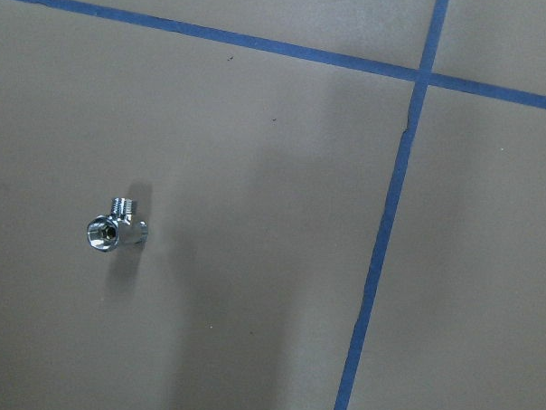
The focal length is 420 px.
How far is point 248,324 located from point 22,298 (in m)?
0.203

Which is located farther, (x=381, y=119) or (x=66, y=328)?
(x=66, y=328)

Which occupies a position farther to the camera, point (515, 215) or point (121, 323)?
point (121, 323)

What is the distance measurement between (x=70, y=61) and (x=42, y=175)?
4.11 inches

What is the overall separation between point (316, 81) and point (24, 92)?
262mm

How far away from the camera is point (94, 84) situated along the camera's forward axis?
37.1 centimetres

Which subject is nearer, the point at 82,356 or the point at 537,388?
the point at 537,388

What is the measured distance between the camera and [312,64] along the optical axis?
35.0 cm

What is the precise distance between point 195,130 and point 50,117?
13.4 centimetres

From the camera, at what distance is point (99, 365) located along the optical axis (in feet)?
1.182

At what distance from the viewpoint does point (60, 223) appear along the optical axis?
0.370 meters

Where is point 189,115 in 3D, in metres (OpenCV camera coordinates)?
(-0.072, -0.077, 0.360)

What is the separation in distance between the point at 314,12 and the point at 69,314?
33.4 centimetres

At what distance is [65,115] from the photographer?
373mm

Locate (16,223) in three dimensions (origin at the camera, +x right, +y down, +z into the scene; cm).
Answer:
(-22.8, 1.6, 37.4)

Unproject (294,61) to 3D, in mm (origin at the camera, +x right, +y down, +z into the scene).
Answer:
(18, -121, 352)

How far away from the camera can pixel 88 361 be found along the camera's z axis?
36.2 centimetres

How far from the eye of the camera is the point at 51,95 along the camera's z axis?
0.375m

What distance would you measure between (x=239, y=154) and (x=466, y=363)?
0.248 m

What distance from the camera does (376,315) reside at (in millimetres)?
336

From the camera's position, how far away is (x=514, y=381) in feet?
1.059
